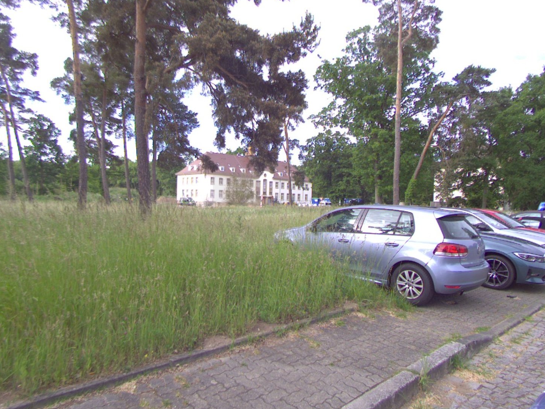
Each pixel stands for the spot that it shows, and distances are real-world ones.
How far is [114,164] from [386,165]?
38.9 metres

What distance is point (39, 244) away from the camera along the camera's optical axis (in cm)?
368

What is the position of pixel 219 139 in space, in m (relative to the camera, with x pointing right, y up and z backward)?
(-2.01, 2.36, -14.07)

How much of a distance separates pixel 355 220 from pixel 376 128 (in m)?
48.1

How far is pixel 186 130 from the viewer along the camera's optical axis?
1338 centimetres

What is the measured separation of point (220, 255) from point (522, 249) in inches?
223

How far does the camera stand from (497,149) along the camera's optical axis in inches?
2526

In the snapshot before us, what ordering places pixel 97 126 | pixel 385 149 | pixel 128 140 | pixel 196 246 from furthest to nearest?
1. pixel 385 149
2. pixel 128 140
3. pixel 97 126
4. pixel 196 246

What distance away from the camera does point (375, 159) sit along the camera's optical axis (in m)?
55.7

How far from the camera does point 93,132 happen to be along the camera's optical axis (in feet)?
165

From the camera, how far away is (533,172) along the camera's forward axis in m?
57.9

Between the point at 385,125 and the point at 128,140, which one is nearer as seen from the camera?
the point at 128,140

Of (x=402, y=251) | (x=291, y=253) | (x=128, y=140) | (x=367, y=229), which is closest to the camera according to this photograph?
(x=291, y=253)

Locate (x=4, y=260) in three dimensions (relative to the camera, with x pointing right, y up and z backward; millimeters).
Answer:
(-2498, -505, -3371)

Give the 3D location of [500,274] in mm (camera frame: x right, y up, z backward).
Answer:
(4322, -1277, -7365)

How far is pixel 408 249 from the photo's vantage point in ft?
19.1

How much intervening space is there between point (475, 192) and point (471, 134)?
25.3m

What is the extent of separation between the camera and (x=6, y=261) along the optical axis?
333 cm

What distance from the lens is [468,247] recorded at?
5724 mm

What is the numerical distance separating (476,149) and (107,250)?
217 ft

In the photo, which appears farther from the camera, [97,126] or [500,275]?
[97,126]

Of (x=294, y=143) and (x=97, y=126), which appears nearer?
(x=97, y=126)

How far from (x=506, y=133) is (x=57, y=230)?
80.6 metres
